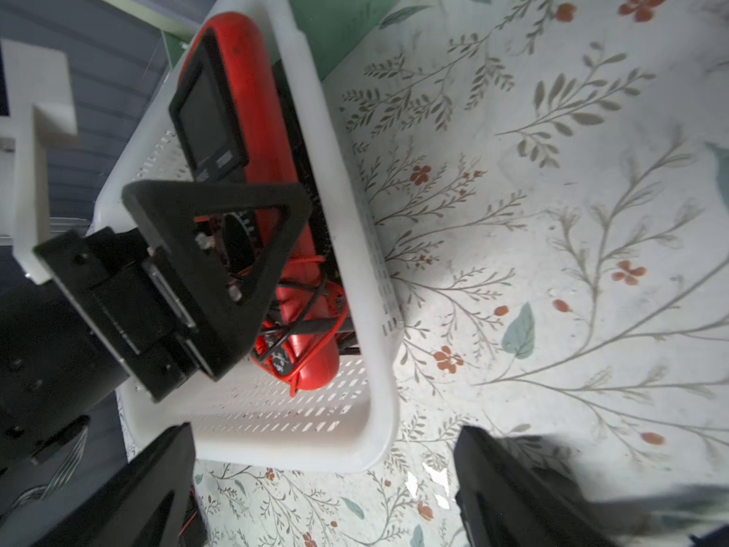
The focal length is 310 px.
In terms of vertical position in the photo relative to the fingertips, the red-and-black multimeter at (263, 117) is further up.
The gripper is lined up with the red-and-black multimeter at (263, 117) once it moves 1 in left and 3 in up.
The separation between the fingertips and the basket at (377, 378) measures 2 in.
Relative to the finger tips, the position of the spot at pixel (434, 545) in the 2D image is lower.
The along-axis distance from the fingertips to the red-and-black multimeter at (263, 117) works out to 4 in.
